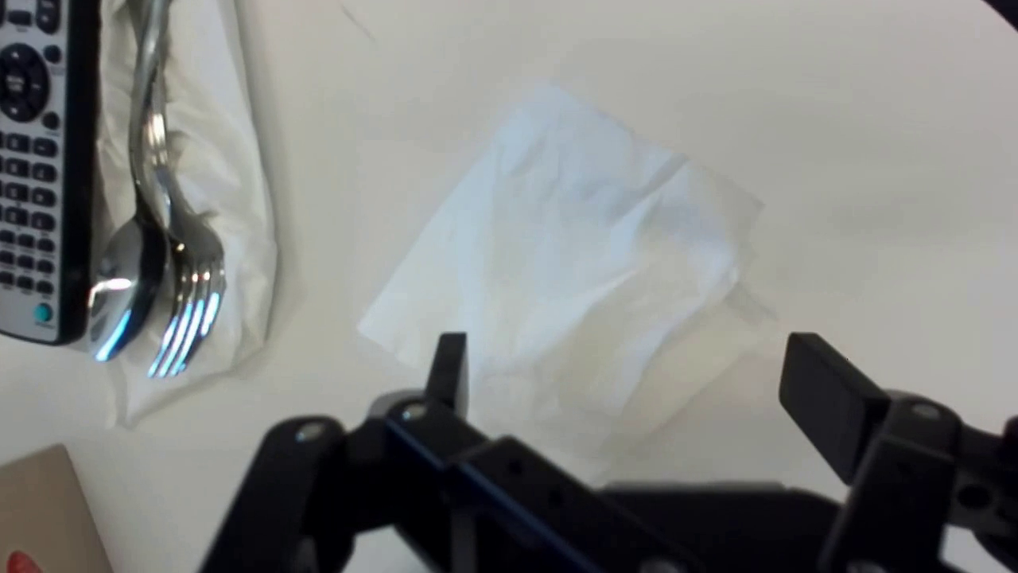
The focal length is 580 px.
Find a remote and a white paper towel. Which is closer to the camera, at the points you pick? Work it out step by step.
Remote: pixel (36, 175), depth ≈ 22.7 cm
White paper towel: pixel (572, 239), depth ≈ 19.9 cm
Depths: 19.9 < 22.7
Closer: white paper towel
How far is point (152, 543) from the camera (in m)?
0.261
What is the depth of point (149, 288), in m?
0.227
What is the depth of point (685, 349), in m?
0.195
